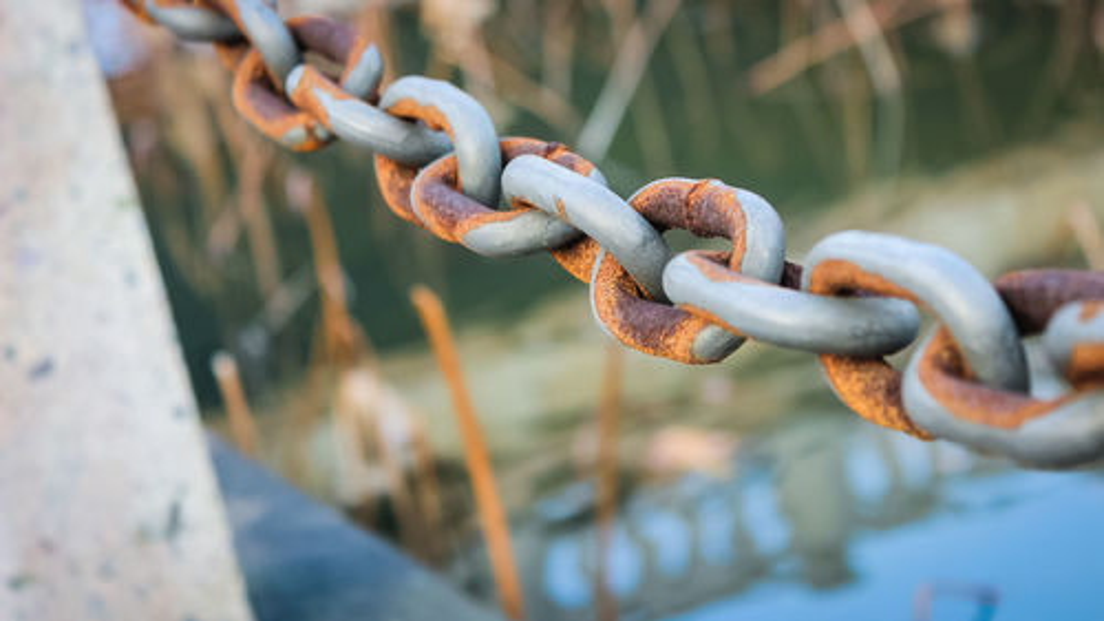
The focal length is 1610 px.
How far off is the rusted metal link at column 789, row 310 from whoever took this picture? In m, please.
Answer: 0.345 meters
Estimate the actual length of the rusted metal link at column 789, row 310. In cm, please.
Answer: 5.5 centimeters
